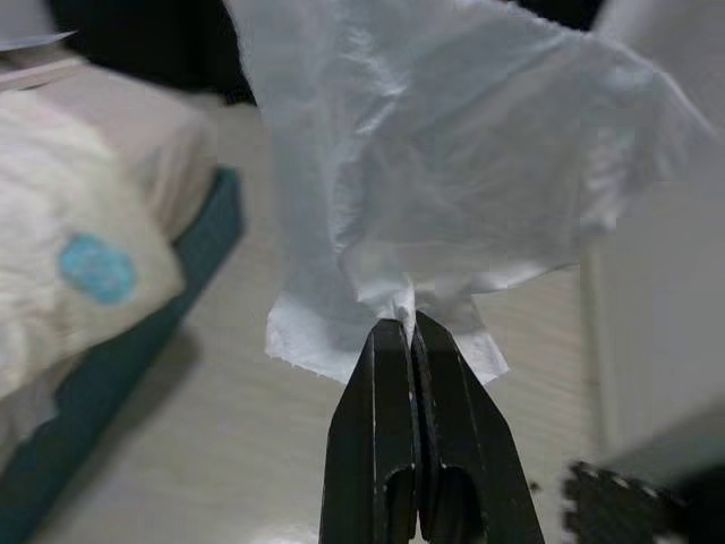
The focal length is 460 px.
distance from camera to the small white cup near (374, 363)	Not in this picture.
estimated 3D distance, the spot at pixel (229, 362) to the spot at pixel (487, 214)	89.7 centimetres.
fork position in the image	Not in view.
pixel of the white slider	No white slider visible.
distance camera to the crumpled white tissue near (442, 170)	9.4 centimetres.
the spot at pixel (342, 56) z-depth	8.7 centimetres.
